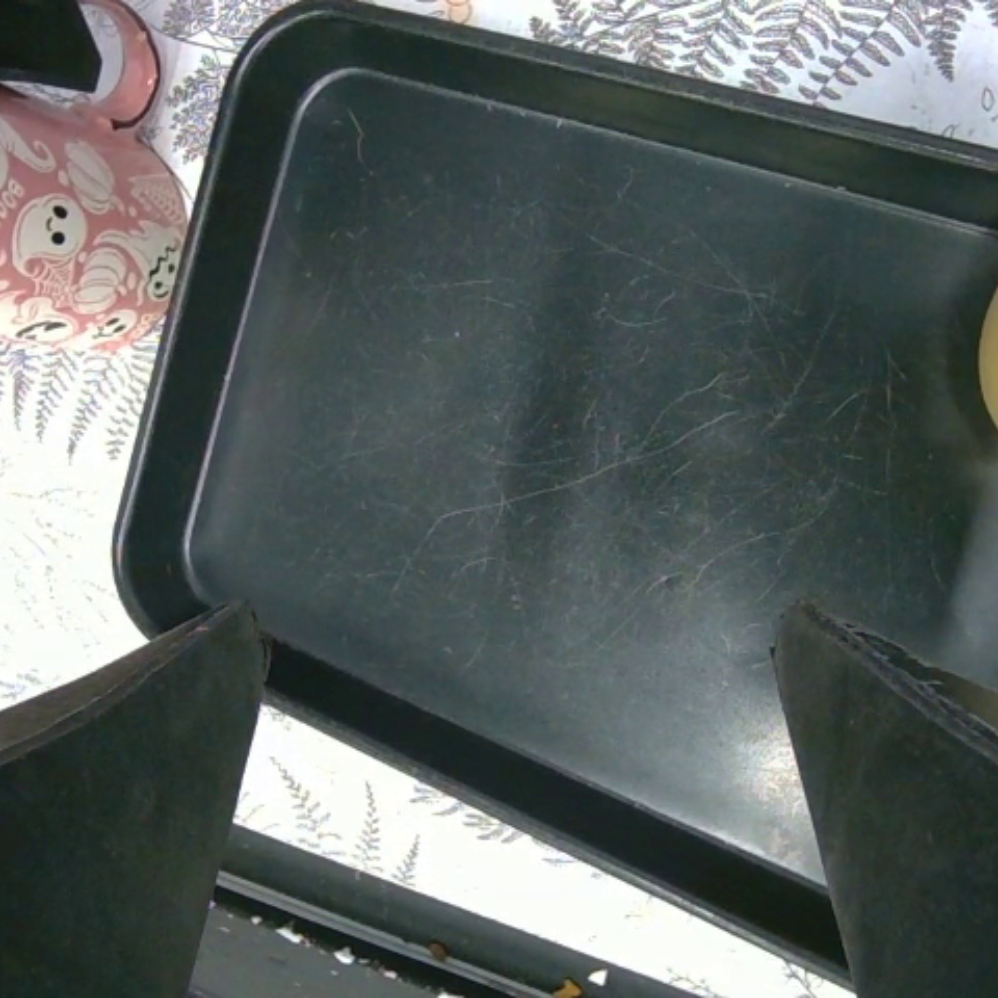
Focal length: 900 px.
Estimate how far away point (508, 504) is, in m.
0.317
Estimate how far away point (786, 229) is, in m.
0.281
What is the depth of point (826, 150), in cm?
26.2
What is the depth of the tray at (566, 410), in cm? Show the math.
Real size ≈ 24.0 cm
Edges: (592, 855), (776, 100)
Size in the image = √((776 − 592)² + (855 − 100)²) = 777 px
Depth = focal length × real size / size in the image = 900 × 24.0 / 777 = 27.8 cm
